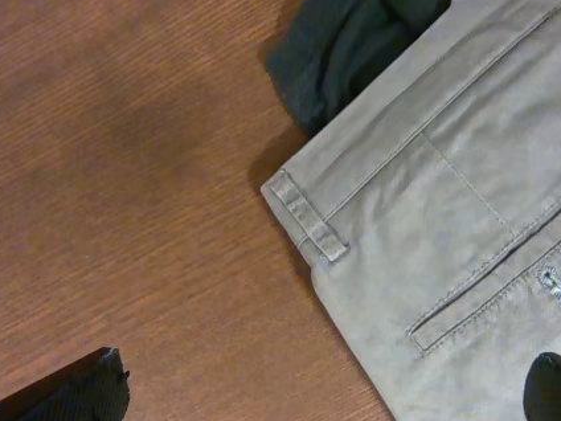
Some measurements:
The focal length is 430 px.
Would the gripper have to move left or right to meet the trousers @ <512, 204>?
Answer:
right
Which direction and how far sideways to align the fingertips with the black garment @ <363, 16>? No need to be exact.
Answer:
0.02 m to the right
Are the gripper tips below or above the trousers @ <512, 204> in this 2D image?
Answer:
below
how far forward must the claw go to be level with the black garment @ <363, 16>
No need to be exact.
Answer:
approx. 0.17 m
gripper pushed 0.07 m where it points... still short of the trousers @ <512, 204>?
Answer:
yes
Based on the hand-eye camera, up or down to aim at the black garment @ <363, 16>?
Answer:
up
